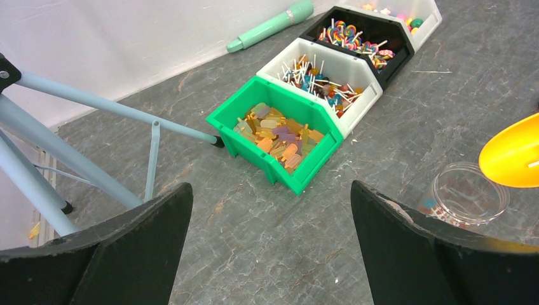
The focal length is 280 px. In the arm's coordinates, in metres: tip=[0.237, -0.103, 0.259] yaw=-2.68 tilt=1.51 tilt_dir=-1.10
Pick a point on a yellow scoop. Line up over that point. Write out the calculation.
Yellow scoop: pixel (510, 152)
Spot straight below the gripper: (306, 281)
Gap right in the picture: about 0.199 m
Gap up in the picture: about 0.071 m
Picture right, in the arm's axes = (cos(yaw), sin(yaw)) = (cos(-2.68), sin(-2.68)) = (-0.895, -0.445)
Picture up, in the arm's axes = (-sin(yaw), cos(yaw)) = (0.445, -0.895)
Move = gap right * picture right + gap up * picture up = 0.199 * (-0.895, -0.445) + 0.071 * (0.445, -0.895) = (-0.147, -0.152) m
New position = tip + move = (0.237, -0.103) + (-0.147, -0.152) = (0.090, -0.255) m
Length of the move = sqrt((-0.147)^2 + (-0.152)^2) = 0.211 m
Lined up to begin with (within 0.02 m)? 0.211 >= 0.02, so no
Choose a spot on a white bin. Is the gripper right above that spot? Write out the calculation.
White bin: pixel (347, 70)
Spot straight below the gripper: (306, 281)
Gap right in the picture: about 0.100 m
Gap up in the picture: about 0.324 m
Picture right, in the arm's axes = (cos(yaw), sin(yaw)) = (cos(-2.68), sin(-2.68)) = (-0.895, -0.445)
Picture up, in the arm's axes = (-sin(yaw), cos(yaw)) = (0.445, -0.895)
Move = gap right * picture right + gap up * picture up = 0.100 * (-0.895, -0.445) + 0.324 * (0.445, -0.895) = (0.055, -0.334) m
New position = tip + move = (0.237, -0.103) + (0.055, -0.334) = (0.292, -0.437) m
Length of the move = sqrt(0.055^2 + (-0.334)^2) = 0.338 m
Lined up (within 0.02 m)? 0.338 >= 0.02, so no
